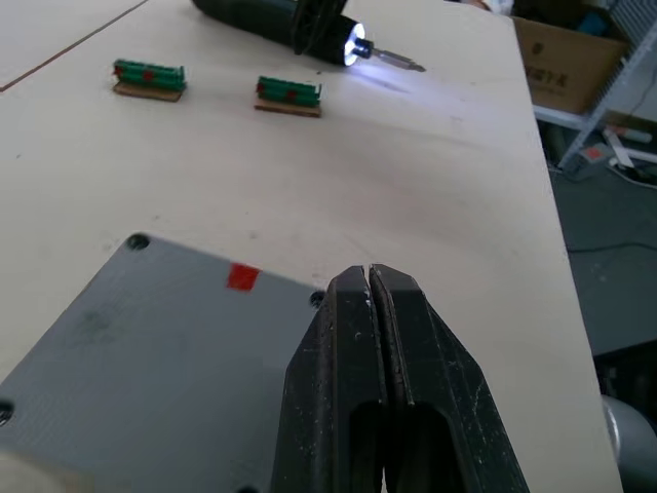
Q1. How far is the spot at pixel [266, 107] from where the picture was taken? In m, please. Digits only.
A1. 0.295

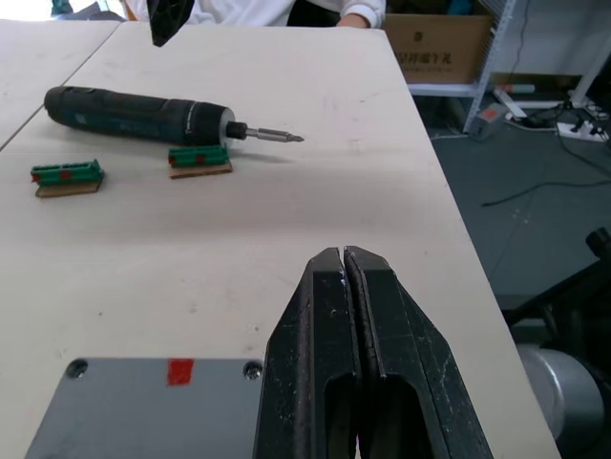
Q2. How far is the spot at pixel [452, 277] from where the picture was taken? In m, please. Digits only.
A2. 0.244

